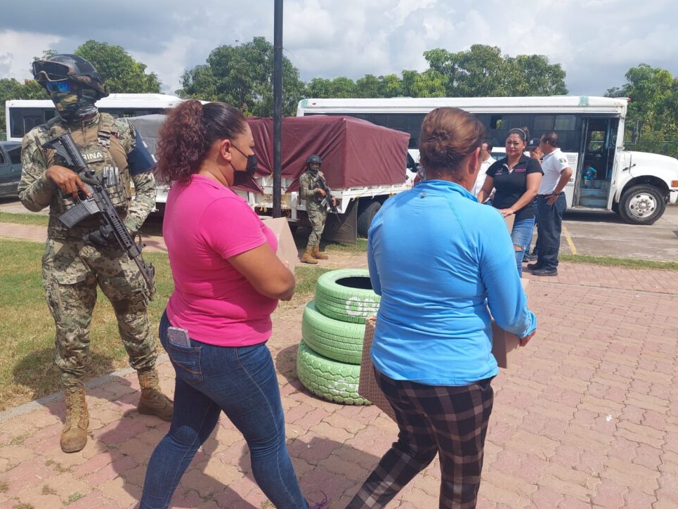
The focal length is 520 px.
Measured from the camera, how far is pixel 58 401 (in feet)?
11.5

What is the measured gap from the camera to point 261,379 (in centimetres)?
188

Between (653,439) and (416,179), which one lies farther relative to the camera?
(653,439)

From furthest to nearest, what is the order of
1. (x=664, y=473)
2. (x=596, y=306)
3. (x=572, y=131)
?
1. (x=572, y=131)
2. (x=596, y=306)
3. (x=664, y=473)

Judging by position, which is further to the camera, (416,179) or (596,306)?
(596,306)

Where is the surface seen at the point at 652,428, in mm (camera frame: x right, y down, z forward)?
(2028, 1125, 3367)

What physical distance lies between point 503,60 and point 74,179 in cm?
3585

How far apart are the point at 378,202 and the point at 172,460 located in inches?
360

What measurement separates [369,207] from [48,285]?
7.97m

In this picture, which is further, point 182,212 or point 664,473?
point 664,473

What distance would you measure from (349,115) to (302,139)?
7.87m

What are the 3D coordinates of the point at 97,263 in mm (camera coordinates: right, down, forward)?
(-1335, 52, 2897)

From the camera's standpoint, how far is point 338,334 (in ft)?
11.5

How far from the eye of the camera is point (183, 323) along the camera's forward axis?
6.04ft

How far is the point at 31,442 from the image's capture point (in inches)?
119

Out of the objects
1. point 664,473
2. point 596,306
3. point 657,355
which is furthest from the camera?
point 596,306

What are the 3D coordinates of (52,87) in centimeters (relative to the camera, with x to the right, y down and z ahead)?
(-150, -87, 274)

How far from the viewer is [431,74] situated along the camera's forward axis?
36158 mm

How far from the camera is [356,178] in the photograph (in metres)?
9.58

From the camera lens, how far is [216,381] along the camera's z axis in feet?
5.97

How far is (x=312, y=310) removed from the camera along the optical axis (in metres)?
3.80

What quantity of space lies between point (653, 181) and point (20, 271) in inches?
567

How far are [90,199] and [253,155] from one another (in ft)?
4.15
